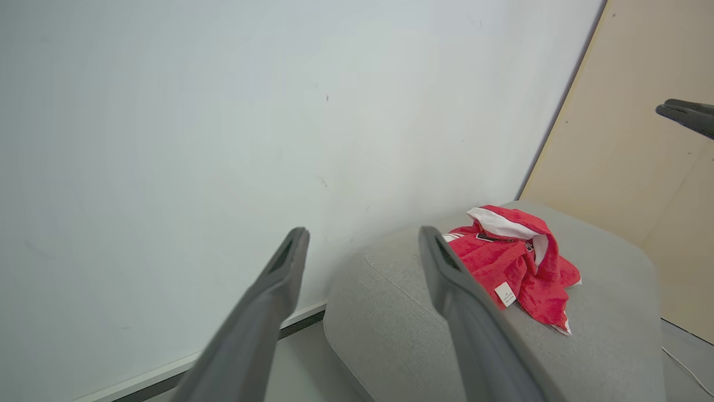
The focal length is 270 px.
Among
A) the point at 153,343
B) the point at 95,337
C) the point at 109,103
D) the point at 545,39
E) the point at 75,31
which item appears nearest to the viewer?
the point at 75,31

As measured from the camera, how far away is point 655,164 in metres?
1.039

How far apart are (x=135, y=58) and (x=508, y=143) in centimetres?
123.1

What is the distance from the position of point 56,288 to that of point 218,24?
427 mm

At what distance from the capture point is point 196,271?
483 mm

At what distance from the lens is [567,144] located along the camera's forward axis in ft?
4.086

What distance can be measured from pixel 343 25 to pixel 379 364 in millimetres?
606

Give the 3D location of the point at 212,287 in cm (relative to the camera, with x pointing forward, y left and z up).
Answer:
(51.9, 27.9, -15.0)

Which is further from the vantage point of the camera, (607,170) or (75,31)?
(607,170)

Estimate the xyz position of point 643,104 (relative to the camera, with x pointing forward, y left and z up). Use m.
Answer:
(1.033, -1.166, 0.427)

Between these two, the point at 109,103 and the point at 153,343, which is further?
the point at 153,343

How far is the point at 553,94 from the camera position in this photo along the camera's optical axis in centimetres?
123.6

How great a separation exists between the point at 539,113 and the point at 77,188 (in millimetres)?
1548

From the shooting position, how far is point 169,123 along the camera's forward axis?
0.364 metres

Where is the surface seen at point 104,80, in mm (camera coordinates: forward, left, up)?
(301, 294, 151)

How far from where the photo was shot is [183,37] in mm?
334

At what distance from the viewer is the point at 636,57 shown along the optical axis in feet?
3.358

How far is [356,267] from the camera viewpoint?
55.9 centimetres

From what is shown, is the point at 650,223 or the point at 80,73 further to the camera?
the point at 650,223

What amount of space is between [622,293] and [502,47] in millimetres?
720

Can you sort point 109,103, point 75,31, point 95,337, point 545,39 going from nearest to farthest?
1. point 75,31
2. point 109,103
3. point 95,337
4. point 545,39

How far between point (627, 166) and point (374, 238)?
3.845 feet

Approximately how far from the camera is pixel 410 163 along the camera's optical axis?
2.500ft
